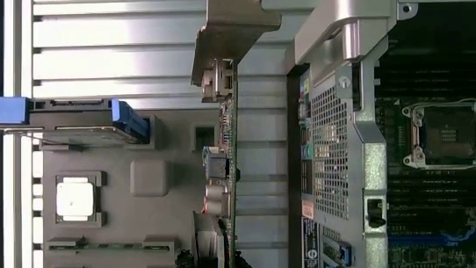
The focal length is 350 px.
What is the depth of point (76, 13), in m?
0.424
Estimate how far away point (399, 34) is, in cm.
32.5
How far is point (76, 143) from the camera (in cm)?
37.1
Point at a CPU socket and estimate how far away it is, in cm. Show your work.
Position in the image: (443, 126)
Edges: (439, 104), (439, 169)
Size in the image = 169 - 104 = 65 px
Physical size ~ 7.3 cm
Distance = focal length * physical size / size in the image = 350 * 7.3 / 65 = 39.3 cm
